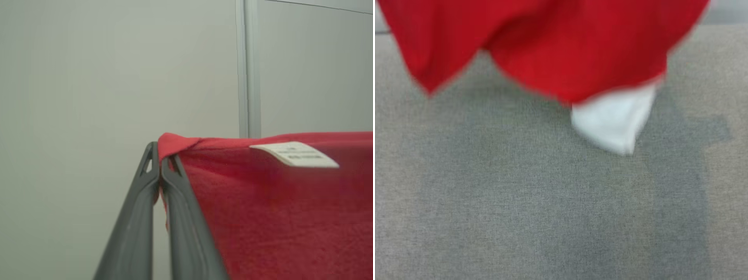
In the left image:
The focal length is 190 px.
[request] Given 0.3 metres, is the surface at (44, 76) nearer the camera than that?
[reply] nope
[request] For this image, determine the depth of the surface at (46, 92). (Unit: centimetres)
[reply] 44.7
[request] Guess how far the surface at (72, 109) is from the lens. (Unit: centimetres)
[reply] 46.4
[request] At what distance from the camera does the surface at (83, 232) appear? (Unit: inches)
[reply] 18.3
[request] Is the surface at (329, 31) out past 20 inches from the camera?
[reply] yep
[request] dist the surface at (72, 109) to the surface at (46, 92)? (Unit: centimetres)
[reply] 7.9
